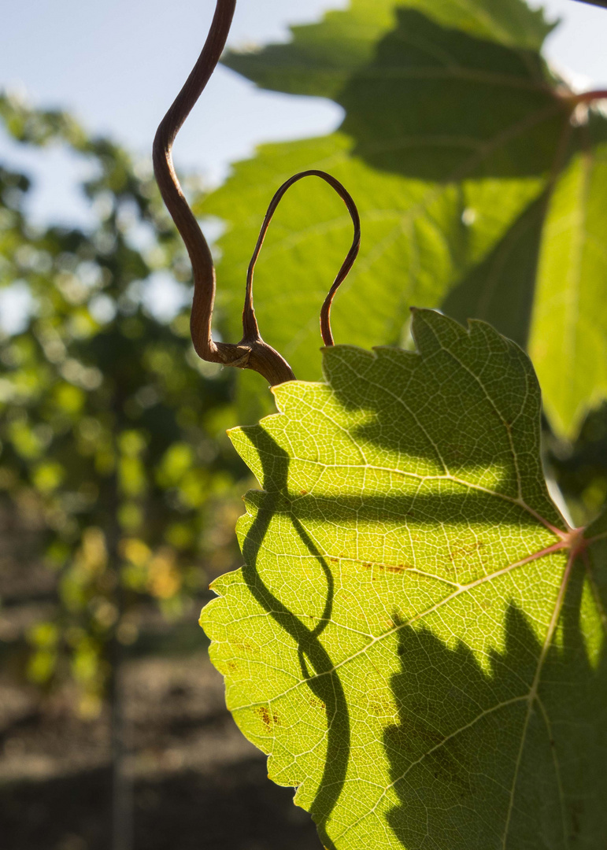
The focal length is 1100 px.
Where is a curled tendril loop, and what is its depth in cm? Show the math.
Position in the image: (344, 264)
Endpoints: (323, 171), (323, 342)
Apparent size = 342 - 171 = 171 px
Physical size ≈ 3.8 cm
Depth = focal length × physical size / apparent size = 1100 × 3.8 / 171 = 24.4 cm
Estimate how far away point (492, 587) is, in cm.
23.8
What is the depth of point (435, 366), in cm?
23.5
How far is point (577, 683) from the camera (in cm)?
23.7
